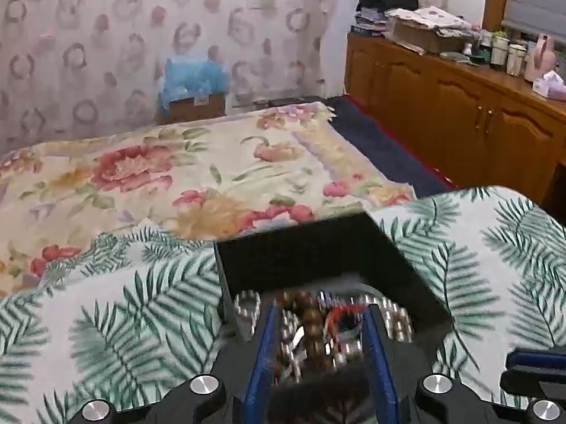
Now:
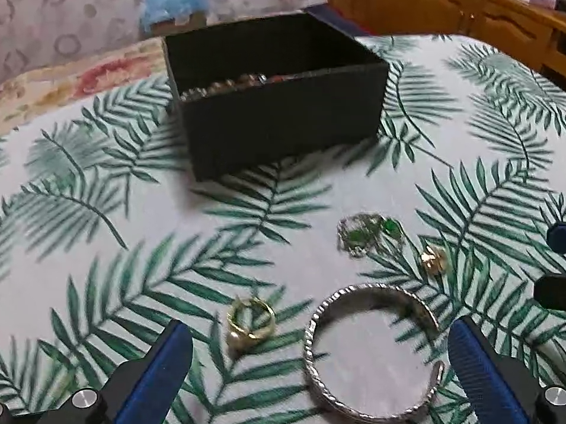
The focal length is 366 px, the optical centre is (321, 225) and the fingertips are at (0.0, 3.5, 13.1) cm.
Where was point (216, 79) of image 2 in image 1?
[270, 287]
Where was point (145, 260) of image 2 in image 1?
out of view
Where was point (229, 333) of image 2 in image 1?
out of view
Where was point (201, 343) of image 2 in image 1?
out of view
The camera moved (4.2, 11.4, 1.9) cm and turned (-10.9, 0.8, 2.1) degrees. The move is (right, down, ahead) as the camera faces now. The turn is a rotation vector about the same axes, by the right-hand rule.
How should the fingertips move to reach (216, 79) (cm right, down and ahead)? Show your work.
Match in image 1: (270, 287)
Lens distortion: too large to triangulate
Estimated depth ≈ 28.0 cm
Right of the camera ≈ -8.8 cm
Down from the camera ≈ -12.3 cm
Offset = (right, down, depth) − fingertips = (-8.8, -12.3, 28.0) − (0.0, 3.5, 13.1) = (-8.8, -15.8, 14.9) cm
Between the fingers? no
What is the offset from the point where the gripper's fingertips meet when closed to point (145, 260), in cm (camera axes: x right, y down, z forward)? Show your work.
Match in image 1: out of view, so can't triangulate
Estimated depth ≈ 17.1 cm
Right of the camera ≈ -9.0 cm
Down from the camera ≈ 1.8 cm
Offset = (right, down, depth) − fingertips = (-9.0, 1.8, 17.1) − (0.0, 3.5, 13.1) = (-9.0, -1.7, 4.0) cm
Between the fingers? no
